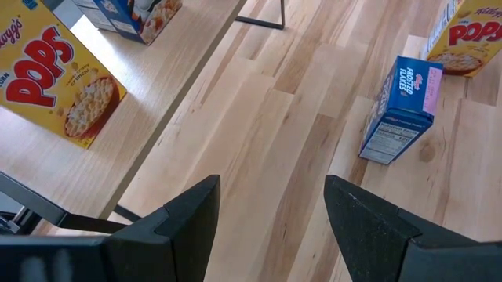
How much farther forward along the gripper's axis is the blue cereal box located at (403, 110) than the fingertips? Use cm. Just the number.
13.4
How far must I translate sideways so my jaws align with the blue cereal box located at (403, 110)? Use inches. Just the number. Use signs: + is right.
5.1
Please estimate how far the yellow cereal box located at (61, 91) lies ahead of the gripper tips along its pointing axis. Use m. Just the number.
0.106
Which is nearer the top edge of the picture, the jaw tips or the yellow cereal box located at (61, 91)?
the yellow cereal box located at (61, 91)
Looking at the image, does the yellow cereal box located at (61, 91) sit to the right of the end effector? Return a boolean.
false
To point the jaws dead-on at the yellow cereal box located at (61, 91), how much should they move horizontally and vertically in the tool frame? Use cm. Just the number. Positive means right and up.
[-16.3, 2.6]
